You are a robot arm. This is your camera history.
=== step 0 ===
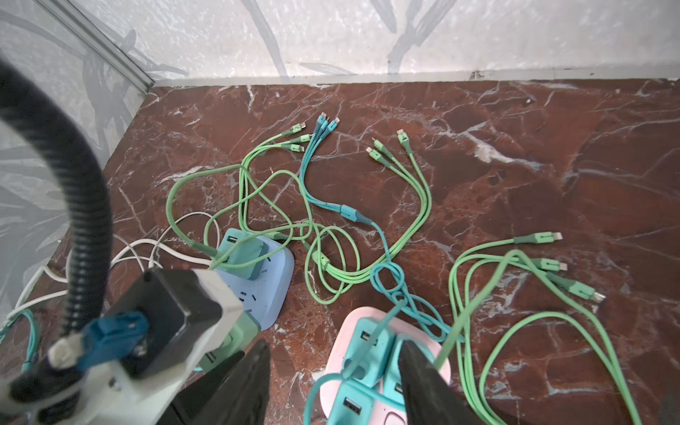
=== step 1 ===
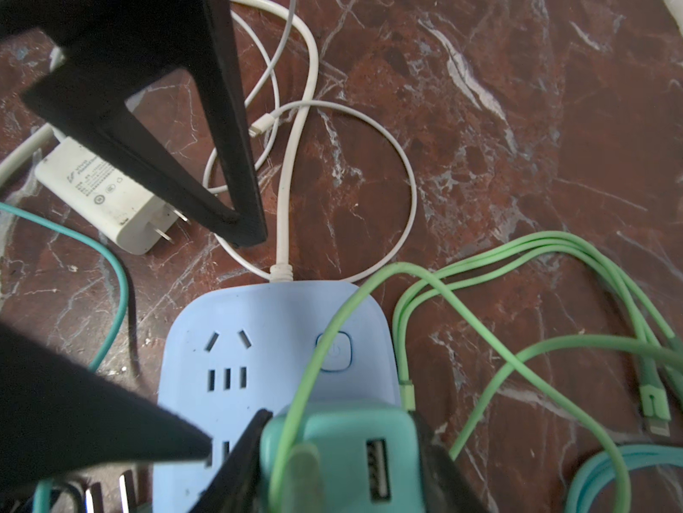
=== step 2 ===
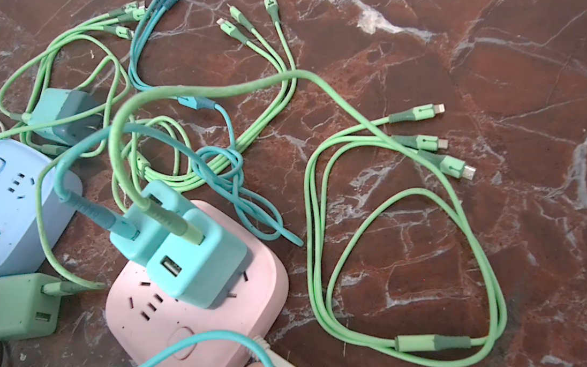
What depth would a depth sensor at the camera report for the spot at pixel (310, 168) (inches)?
10.5 inches
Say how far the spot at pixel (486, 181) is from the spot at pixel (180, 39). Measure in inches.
11.8 inches
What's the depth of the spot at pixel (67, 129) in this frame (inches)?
12.9 inches
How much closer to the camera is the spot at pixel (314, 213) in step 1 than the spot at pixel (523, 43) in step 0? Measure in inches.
4.8 inches
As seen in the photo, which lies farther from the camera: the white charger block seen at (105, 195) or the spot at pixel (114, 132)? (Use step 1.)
the white charger block seen at (105, 195)
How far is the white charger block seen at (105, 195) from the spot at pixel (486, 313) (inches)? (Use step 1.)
8.2 inches
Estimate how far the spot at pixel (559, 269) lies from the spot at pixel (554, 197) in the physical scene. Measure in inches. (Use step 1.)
1.8 inches
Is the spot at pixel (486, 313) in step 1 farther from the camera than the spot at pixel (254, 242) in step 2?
no
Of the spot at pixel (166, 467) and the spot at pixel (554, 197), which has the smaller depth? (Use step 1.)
the spot at pixel (166, 467)
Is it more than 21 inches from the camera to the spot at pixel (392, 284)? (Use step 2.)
no
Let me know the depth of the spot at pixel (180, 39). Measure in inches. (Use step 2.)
14.7 inches
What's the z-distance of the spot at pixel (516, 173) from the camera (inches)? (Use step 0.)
10.3 inches
